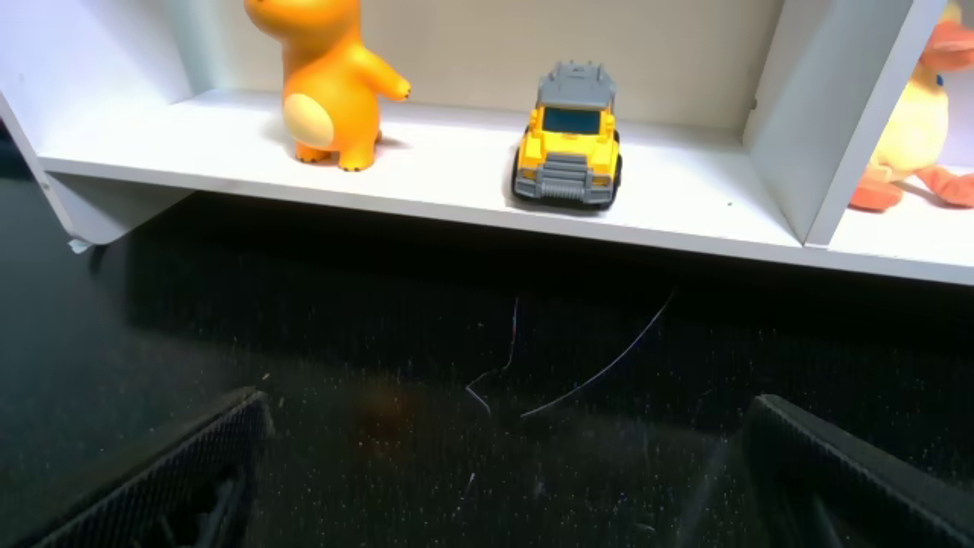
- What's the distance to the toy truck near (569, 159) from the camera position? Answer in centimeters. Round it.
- It's roughly 26 centimeters from the lens.
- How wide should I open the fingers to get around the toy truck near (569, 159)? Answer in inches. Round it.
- About 2 inches, judging by the image.
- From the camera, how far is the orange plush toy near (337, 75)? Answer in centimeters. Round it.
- Looks like 31 centimeters.
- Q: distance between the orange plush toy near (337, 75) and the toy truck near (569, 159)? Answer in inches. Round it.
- The distance is about 6 inches.
